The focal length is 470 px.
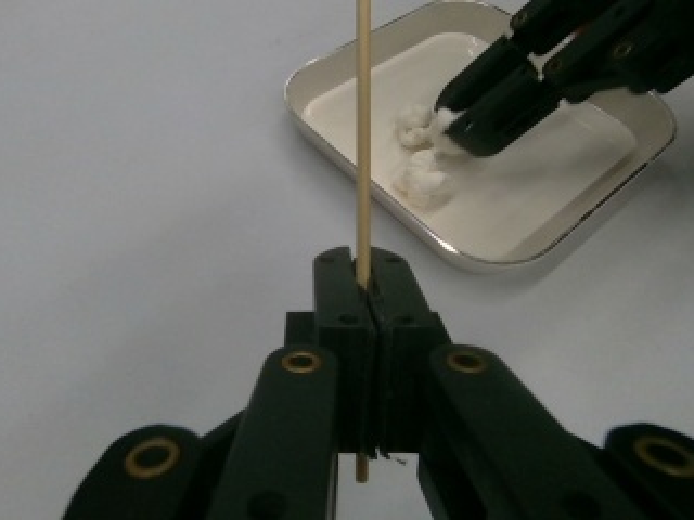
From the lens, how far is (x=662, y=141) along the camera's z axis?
0.757ft

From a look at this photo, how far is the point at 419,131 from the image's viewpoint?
22.9 centimetres

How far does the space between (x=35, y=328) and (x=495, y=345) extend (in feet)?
0.589

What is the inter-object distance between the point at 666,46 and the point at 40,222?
10.02 inches

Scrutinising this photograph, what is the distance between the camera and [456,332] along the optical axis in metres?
0.187

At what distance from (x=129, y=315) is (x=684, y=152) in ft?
0.902

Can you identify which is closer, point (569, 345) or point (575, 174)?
point (569, 345)

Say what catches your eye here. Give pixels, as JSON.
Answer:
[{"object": "tray", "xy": [499, 254]}, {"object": "thin wooden skewer", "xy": [365, 131]}]

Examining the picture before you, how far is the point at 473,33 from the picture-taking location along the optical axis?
0.290 metres

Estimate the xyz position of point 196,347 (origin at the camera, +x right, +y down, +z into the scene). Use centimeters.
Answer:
(-5.8, 3.4, 17.6)

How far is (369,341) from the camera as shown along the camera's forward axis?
0.082 m

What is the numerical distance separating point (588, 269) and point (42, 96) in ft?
0.952

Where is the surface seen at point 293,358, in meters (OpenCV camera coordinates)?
(-0.009, 0.016, 0.075)

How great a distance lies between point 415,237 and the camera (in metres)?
0.210

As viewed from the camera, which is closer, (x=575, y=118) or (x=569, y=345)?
(x=569, y=345)

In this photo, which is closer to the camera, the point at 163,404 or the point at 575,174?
the point at 163,404

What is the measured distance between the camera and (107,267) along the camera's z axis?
19.2 cm

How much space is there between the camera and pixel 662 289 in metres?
0.204
